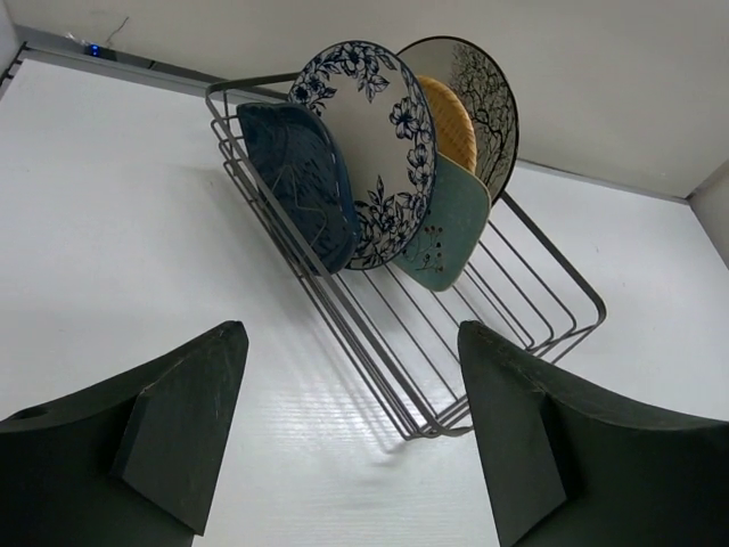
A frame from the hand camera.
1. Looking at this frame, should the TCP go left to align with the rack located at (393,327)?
No.
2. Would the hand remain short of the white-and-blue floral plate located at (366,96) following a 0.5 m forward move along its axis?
No.
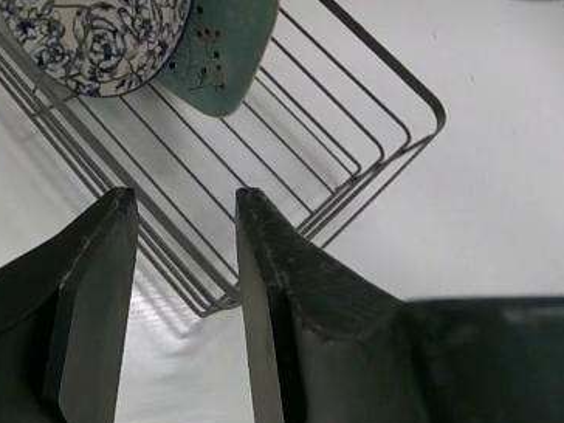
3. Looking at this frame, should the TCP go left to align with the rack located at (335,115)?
No.
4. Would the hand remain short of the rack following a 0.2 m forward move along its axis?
Yes.
